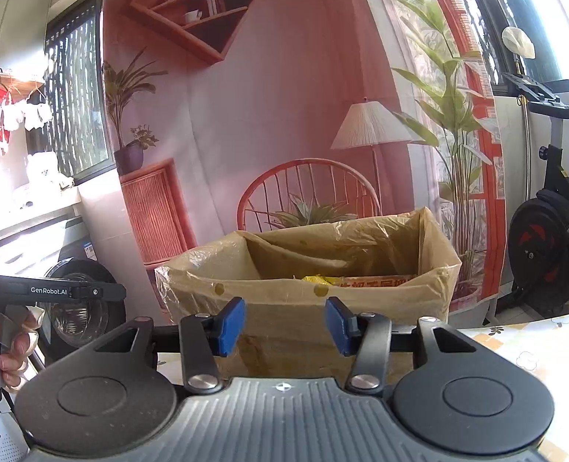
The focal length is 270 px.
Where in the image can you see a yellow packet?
(319, 279)

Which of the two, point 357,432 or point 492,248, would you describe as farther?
point 492,248

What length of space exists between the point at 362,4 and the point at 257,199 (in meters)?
0.641

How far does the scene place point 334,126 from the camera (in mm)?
651

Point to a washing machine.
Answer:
(79, 306)

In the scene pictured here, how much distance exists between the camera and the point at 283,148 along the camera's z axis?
66.8cm

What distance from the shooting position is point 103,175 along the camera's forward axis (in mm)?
1016

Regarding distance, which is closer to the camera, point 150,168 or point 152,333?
point 152,333

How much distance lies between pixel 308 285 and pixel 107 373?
141mm

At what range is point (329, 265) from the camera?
0.367 metres

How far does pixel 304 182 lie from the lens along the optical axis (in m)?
0.690

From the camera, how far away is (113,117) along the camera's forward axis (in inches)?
24.98

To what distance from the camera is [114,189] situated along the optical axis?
1028mm

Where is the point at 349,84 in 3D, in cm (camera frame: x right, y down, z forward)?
(16.5, -37.5, 62.0)

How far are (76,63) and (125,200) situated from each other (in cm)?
127.3

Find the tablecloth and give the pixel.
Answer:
(526, 346)

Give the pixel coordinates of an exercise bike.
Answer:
[544,243]

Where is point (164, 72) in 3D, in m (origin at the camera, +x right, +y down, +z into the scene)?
(-0.325, -0.432, 0.608)

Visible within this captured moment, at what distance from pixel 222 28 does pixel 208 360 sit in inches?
30.81

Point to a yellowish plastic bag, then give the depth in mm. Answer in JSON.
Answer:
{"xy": [304, 298], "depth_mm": 182}

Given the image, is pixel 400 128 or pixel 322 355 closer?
pixel 322 355

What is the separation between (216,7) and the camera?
55.5 cm
